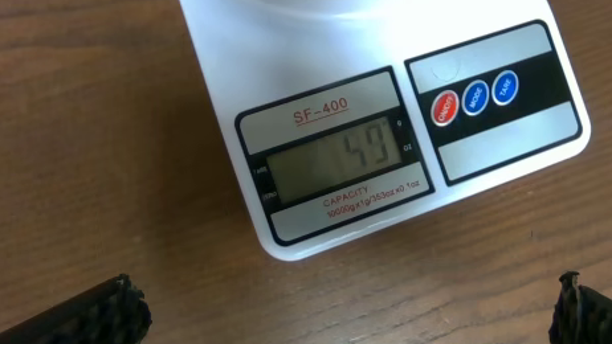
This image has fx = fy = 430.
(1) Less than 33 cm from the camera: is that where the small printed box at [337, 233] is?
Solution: not visible
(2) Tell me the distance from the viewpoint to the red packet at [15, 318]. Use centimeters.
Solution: no red packet visible
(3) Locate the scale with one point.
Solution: [362, 118]
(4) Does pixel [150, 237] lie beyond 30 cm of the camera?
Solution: no
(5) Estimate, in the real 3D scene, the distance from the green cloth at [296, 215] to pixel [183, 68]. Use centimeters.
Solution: not in the image
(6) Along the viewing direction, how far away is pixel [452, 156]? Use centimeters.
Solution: 17.2
